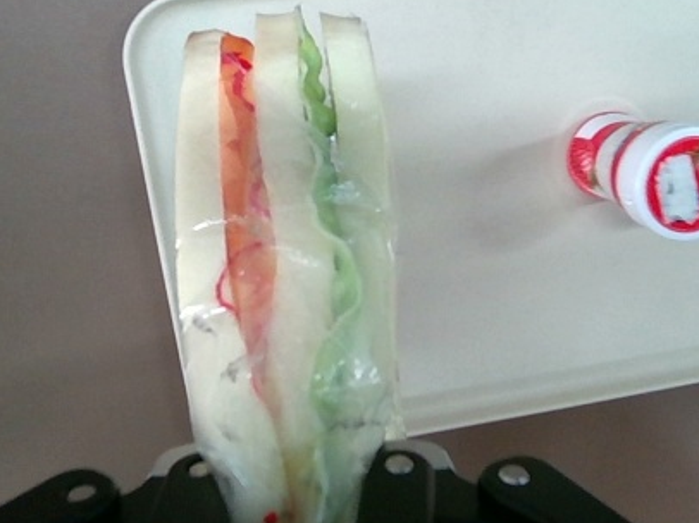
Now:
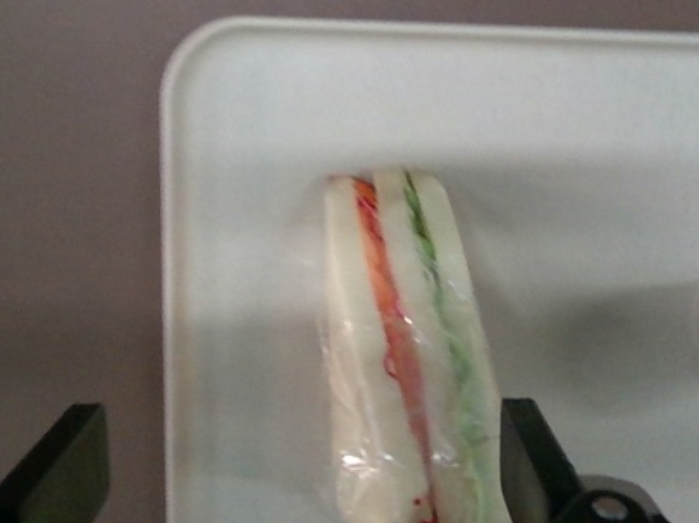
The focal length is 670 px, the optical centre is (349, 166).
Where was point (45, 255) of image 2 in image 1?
[47, 212]
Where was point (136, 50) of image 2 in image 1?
[93, 33]
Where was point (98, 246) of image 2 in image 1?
[90, 197]
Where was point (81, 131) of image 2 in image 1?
[59, 106]
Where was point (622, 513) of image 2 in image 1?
on the gripper
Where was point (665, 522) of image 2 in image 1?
on the gripper
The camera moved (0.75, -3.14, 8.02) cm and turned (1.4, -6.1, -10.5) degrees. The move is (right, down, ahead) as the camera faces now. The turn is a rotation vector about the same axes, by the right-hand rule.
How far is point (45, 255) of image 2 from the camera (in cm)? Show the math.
Same point in image 1: (47, 212)
Lens distortion: small
Without the rotation = (47, 212) rotated by (-1.4, 6.1, 10.5) degrees = (124, 179)
Shift in x = 124 − 45 = 79 px
Pixels from centre = 124 − 349 = -225 px
Depth = (focal length × move right − pixels from centre × move ahead) ÷ shift = (670 × 0.75 − (-225) × 8.02) ÷ 79 = (502.5 − (-1804.5)) ÷ 79 = 2307 ÷ 79 = 29.2 cm
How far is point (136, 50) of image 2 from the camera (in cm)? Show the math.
Same point in image 1: (93, 33)
Lens distortion: small
Without the rotation = (93, 33) rotated by (-1.4, 6.1, 10.5) degrees = (198, 17)
Shift in x = 198 − 136 = 62 px
Pixels from centre = 198 − 349 = -151 px
Depth = (focal length × move right − pixels from centre × move ahead) ÷ shift = (670 × 0.75 − (-151) × 8.02) ÷ 62 = (502.5 − (-1211.02)) ÷ 62 = 1713.52 ÷ 62 = 27.6 cm
